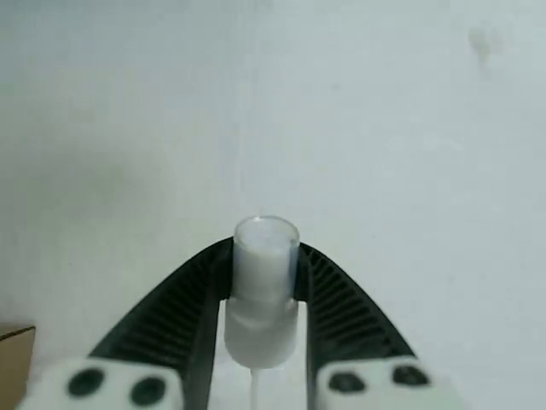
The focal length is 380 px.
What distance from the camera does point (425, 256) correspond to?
0.27m

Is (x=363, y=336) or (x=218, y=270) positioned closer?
(x=363, y=336)

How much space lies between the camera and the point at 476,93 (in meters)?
0.29

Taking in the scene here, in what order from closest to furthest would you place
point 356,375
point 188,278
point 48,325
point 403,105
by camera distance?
1. point 356,375
2. point 188,278
3. point 48,325
4. point 403,105

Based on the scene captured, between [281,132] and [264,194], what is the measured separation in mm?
45

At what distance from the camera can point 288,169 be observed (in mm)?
261

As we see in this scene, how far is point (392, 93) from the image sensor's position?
0.28m

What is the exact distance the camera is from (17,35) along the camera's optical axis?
24.5cm

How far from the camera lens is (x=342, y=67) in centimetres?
28.0

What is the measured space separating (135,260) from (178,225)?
0.110ft

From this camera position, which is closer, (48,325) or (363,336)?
(363,336)

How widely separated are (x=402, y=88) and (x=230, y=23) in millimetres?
132

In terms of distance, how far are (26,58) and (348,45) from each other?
216 mm

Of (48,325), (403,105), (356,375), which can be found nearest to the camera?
(356,375)

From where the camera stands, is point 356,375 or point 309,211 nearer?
point 356,375

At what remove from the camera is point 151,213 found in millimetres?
242

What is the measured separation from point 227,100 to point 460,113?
0.17 meters

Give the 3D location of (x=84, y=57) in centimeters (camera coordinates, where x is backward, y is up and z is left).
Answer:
(-25.0, 9.5, 12.7)

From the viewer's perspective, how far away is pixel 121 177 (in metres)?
0.24

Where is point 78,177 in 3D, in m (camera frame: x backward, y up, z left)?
(-0.238, 0.017, 0.124)

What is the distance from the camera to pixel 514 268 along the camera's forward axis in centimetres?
27.9

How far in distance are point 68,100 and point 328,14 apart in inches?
7.44

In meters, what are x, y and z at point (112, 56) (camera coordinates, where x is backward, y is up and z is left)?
(-0.253, 0.097, 0.110)
